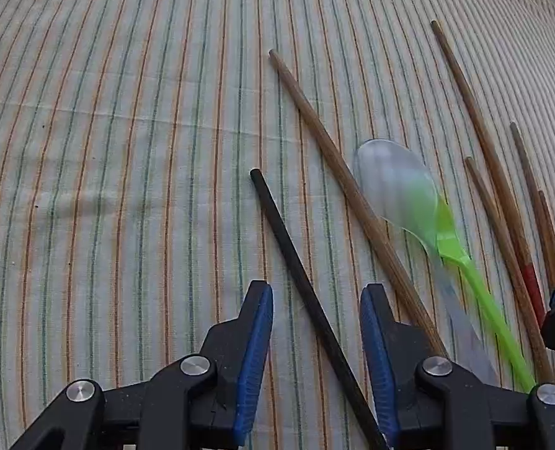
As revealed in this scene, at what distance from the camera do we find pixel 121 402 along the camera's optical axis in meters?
0.074

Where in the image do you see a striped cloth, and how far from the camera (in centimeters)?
(65, 116), 13.9 centimeters

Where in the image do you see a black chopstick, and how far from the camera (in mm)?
[313, 302], 141 mm

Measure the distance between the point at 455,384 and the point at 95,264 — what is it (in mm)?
119

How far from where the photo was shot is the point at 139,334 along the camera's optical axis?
0.124m

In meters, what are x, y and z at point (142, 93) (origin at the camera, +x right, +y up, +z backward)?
(-0.059, 0.056, -0.152)

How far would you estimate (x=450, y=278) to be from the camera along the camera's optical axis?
0.531ft

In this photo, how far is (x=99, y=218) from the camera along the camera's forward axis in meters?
0.132

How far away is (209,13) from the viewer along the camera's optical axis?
17.4 cm

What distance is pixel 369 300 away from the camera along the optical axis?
4.24 inches

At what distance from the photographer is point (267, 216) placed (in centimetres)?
14.8

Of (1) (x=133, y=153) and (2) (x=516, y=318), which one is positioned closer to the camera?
(1) (x=133, y=153)

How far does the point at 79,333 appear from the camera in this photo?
0.118 metres

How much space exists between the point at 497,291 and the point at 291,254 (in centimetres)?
10.9

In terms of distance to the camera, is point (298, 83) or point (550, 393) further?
point (298, 83)

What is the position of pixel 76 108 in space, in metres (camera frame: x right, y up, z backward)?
(-0.087, 0.047, -0.142)

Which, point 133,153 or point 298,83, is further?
point 298,83

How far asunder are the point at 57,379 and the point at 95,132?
96mm

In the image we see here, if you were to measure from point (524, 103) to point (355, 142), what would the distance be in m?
0.158
